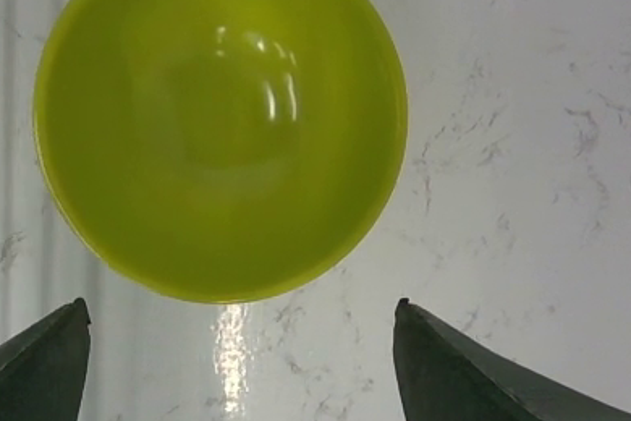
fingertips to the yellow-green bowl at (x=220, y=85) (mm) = 110
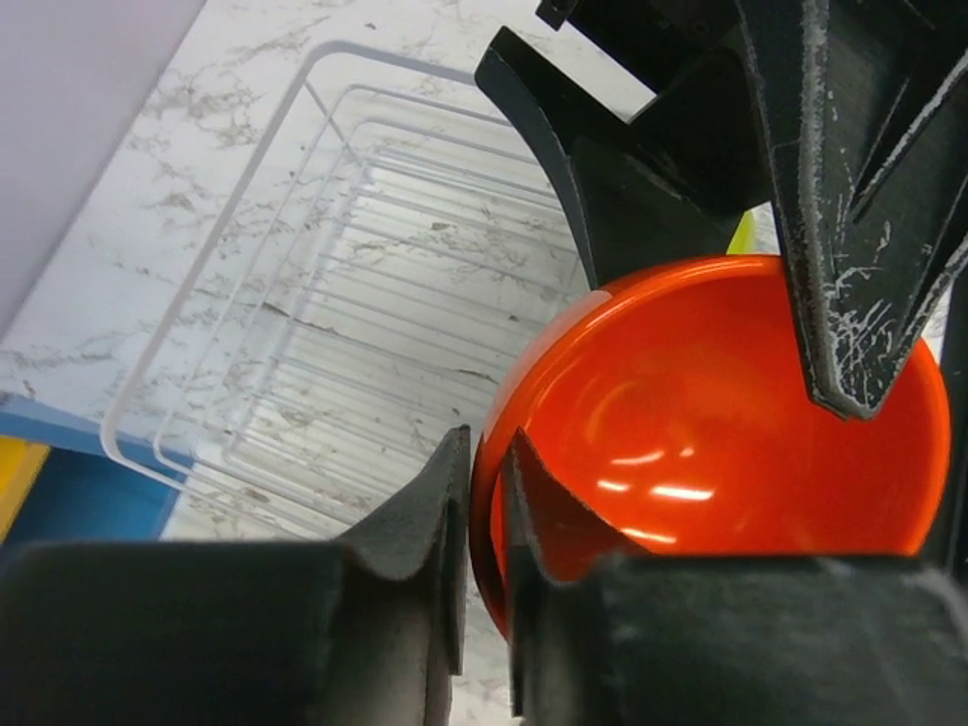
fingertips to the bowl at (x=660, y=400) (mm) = 57
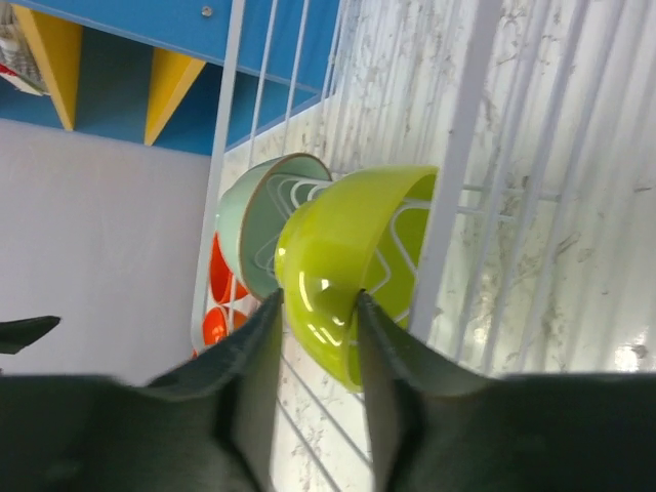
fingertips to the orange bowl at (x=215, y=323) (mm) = 431
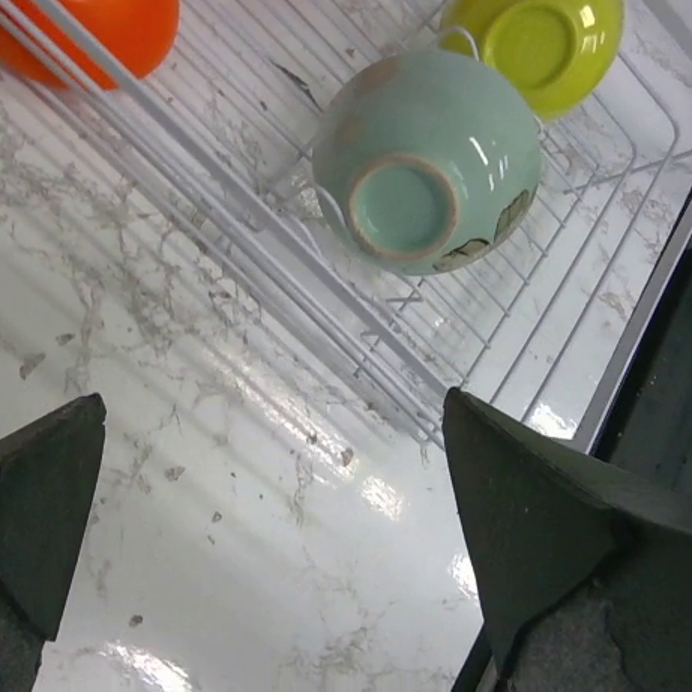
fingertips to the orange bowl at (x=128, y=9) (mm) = 231
